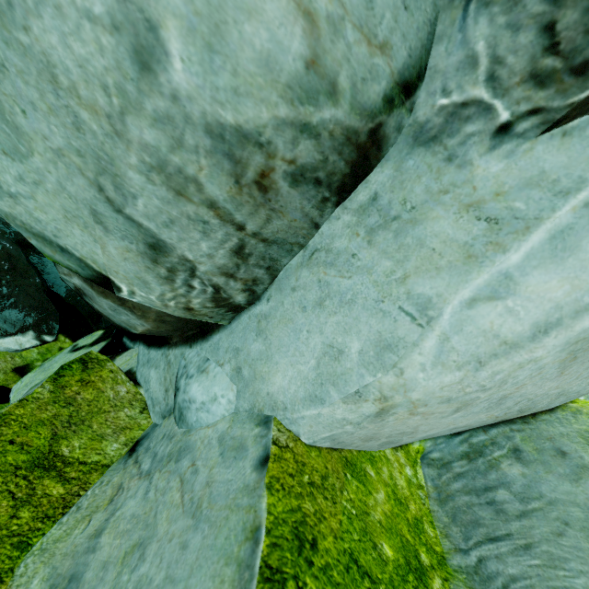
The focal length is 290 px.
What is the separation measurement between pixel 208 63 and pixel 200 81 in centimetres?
3

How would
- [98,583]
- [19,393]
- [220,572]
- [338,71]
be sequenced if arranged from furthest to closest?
[19,393] → [98,583] → [220,572] → [338,71]

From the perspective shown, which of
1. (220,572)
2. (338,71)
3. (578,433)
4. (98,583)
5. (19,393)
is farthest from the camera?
(19,393)

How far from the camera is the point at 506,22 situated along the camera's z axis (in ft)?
2.04

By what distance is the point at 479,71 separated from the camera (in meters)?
0.68

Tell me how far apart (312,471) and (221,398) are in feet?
1.53

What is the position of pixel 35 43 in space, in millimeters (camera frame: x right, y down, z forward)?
(-522, -505, 593)

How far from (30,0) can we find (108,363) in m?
1.80

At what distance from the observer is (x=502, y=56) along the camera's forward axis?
0.65m

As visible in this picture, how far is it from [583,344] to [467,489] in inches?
35.0

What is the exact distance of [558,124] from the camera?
0.67 m

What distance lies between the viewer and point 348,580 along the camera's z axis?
2.62 feet

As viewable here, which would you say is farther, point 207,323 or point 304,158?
point 207,323

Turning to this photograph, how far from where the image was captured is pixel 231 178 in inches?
28.0

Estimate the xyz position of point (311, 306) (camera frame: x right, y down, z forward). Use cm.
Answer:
(6, 4, 101)

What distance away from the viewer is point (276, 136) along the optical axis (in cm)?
65

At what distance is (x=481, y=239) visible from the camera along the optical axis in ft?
2.44

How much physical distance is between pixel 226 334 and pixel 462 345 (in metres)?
0.92

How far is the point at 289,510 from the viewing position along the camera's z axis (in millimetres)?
821

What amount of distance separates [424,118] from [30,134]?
100 cm

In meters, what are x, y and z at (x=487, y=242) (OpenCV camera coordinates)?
(0.48, -0.13, 0.74)

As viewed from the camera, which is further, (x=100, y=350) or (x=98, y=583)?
(x=100, y=350)

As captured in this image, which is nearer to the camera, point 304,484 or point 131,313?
point 304,484
